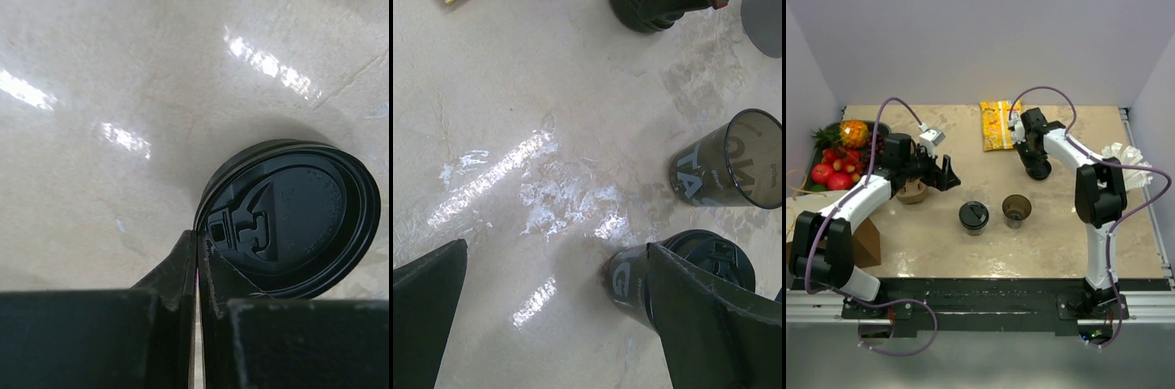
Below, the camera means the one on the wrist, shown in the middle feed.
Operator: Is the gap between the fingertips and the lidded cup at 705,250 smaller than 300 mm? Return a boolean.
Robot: True
